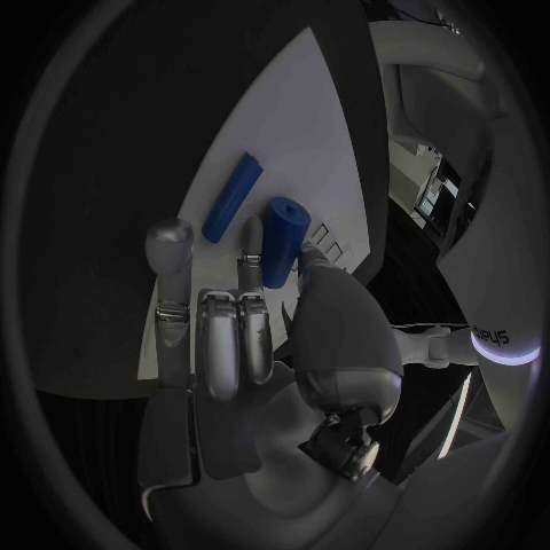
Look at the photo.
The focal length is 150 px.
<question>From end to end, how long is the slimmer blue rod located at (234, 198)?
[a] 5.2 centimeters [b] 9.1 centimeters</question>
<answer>a</answer>
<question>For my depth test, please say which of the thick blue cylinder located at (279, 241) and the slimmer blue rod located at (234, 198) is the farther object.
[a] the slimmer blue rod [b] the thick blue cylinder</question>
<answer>b</answer>
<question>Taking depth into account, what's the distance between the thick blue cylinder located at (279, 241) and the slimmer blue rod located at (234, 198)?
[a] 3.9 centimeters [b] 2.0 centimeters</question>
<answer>a</answer>
